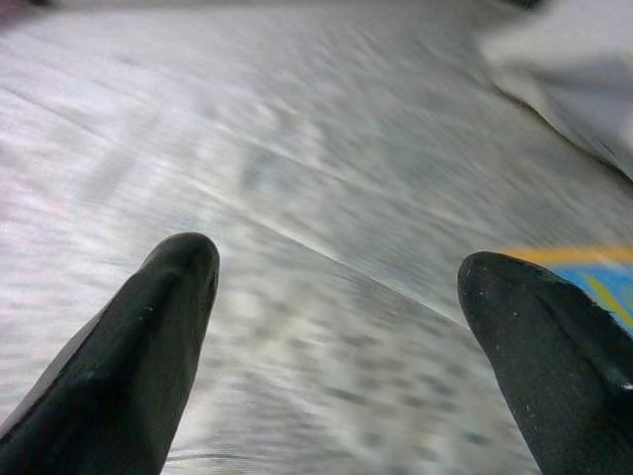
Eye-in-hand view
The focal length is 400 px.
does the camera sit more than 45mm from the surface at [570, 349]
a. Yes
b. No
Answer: a
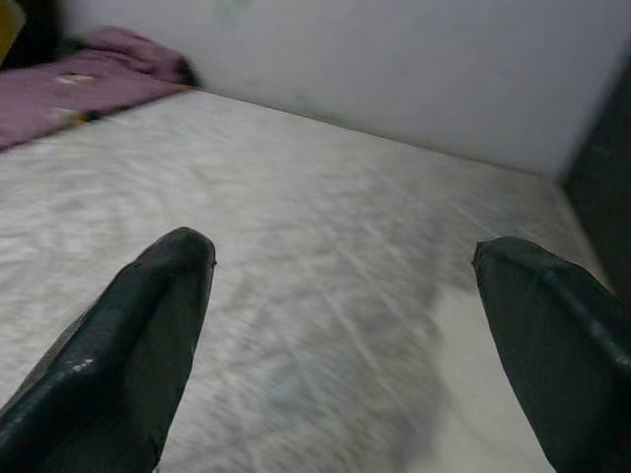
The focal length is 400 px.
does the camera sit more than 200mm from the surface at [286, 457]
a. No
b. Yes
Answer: b
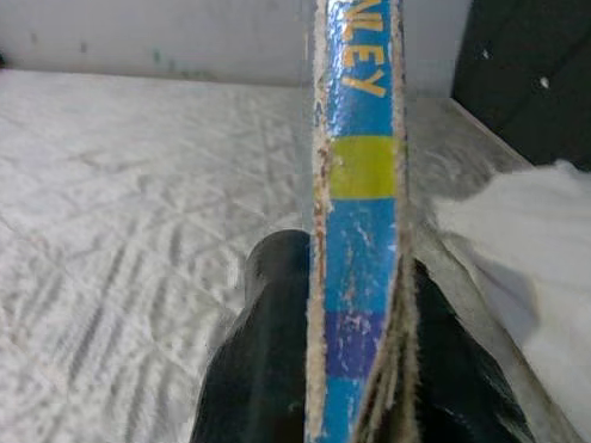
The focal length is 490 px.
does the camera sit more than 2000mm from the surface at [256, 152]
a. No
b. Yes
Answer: a
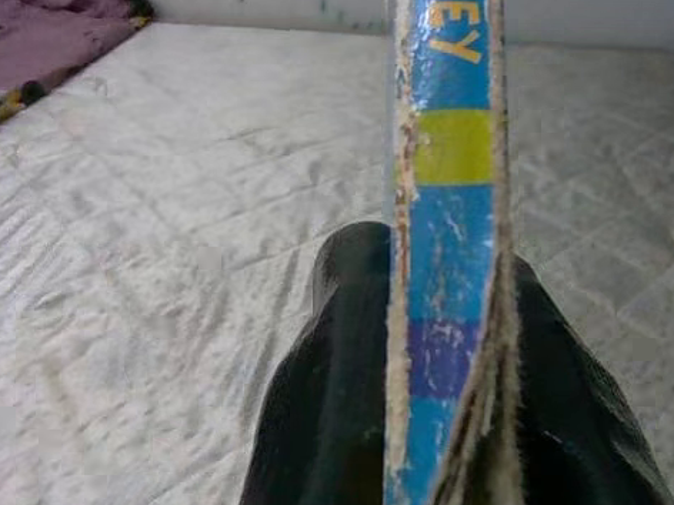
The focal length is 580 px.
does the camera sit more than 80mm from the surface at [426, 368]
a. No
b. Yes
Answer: a
